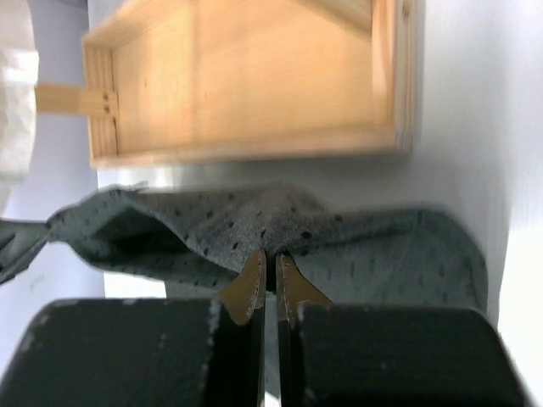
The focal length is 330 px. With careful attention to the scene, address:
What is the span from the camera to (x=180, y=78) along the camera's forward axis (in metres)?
0.49

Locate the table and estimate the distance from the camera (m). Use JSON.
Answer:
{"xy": [484, 102], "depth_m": 0.257}

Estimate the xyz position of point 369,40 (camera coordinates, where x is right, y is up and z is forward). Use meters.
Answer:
(0.088, 0.152, 0.305)

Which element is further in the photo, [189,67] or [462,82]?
[189,67]

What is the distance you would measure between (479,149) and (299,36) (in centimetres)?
21.0

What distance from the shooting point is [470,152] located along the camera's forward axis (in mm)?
266

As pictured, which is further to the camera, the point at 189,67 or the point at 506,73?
the point at 189,67

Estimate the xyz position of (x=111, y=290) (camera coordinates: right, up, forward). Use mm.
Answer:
(-359, -185, 746)

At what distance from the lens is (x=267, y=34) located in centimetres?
38.0

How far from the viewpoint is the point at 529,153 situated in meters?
0.24

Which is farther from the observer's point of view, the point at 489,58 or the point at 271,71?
the point at 271,71

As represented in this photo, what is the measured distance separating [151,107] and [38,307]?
51.2cm

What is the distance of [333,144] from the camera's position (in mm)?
291

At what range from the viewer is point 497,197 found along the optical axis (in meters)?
0.26

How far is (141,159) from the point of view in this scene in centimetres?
50.3

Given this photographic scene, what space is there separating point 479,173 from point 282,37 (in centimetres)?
24.5

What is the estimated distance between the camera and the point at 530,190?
0.24m

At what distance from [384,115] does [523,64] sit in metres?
0.10
